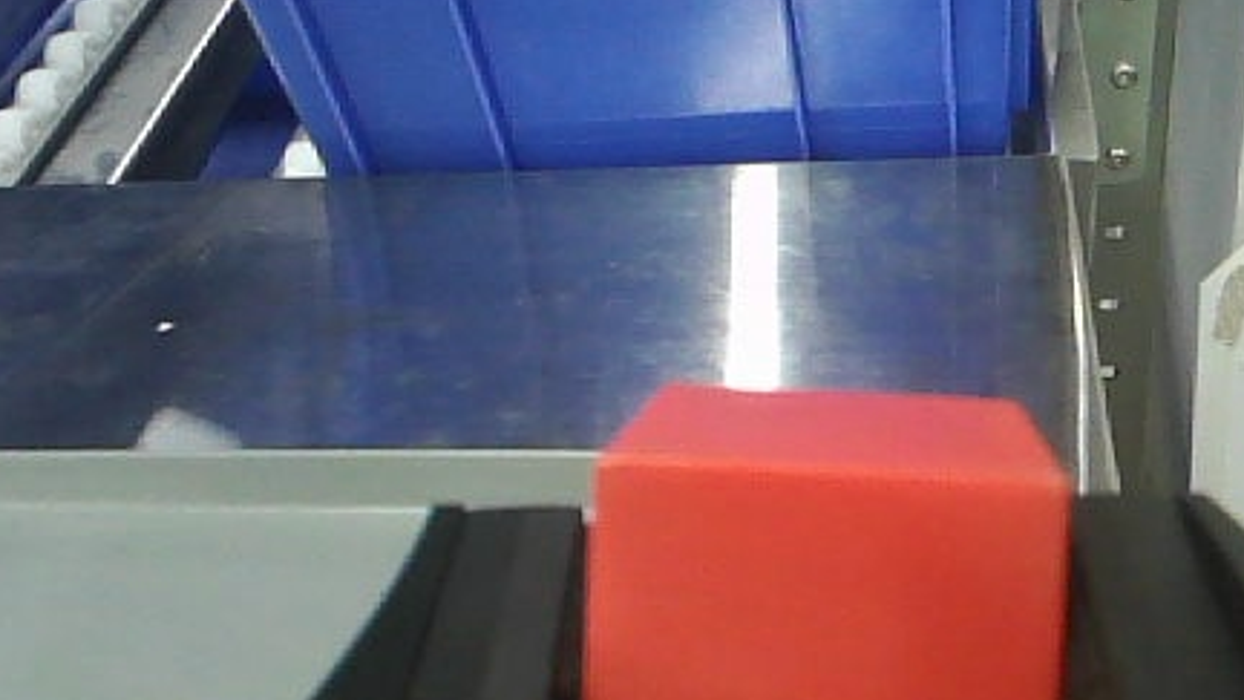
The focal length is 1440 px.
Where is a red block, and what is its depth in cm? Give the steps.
Pixel: (827, 574)
Opposite edges: (585, 650), (1057, 673)
Size in the image = √((1057 − 585)² + (673 − 650)²) = 473 px
Physical size ≈ 3.2 cm
Distance = focal length × physical size ÷ size in the image = 1440 × 3.2 ÷ 473 = 9.7 cm
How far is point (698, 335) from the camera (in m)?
0.49
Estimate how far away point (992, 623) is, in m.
0.10
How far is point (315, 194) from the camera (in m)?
0.58
